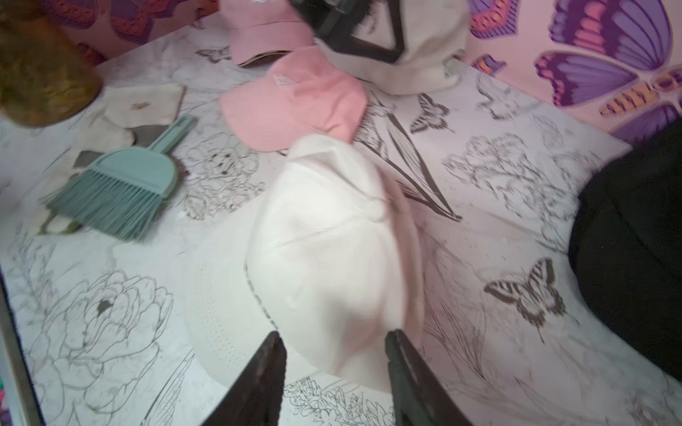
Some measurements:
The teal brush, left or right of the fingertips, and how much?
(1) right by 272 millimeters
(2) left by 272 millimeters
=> 2
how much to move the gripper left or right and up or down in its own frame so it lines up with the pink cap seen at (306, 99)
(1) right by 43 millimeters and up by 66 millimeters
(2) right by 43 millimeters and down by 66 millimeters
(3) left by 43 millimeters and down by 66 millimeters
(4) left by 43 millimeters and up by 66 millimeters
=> 4
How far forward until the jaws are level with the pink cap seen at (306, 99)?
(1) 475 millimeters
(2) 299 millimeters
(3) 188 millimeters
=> 2
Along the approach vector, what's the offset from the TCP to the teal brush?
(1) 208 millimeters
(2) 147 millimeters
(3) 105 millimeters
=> 1
